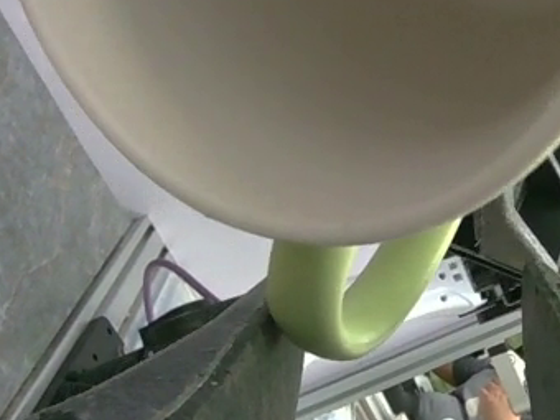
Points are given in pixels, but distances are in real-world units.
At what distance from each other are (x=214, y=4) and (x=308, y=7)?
0.048 ft

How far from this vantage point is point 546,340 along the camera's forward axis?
0.109 metres

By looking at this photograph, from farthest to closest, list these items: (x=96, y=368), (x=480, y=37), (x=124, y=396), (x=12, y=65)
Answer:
1. (x=12, y=65)
2. (x=96, y=368)
3. (x=480, y=37)
4. (x=124, y=396)

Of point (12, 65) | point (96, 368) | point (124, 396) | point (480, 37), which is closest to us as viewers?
point (124, 396)

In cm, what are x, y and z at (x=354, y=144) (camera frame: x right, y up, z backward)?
(1.1, 0.9, -9.8)

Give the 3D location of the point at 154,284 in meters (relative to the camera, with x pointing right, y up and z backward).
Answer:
(-0.123, -0.075, -0.769)

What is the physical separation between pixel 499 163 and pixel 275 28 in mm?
52

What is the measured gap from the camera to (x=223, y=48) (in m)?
0.107

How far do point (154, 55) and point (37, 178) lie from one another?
580 mm

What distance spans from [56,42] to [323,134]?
3.5cm

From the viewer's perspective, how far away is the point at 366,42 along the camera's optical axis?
0.112 metres

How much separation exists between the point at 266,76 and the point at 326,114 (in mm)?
11

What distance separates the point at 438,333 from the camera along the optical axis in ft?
2.771

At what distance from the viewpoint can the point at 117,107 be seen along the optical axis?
96 millimetres

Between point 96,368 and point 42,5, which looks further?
point 96,368

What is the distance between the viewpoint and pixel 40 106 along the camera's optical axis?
0.713 m

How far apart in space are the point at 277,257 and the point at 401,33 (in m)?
0.041

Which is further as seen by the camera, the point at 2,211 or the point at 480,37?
the point at 2,211

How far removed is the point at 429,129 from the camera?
9.7 centimetres

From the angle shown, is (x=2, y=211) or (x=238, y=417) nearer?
(x=238, y=417)

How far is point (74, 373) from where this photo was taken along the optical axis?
1.840 feet

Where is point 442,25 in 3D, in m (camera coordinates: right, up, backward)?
(0.026, 0.030, -0.112)

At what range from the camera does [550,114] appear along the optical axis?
0.065 metres
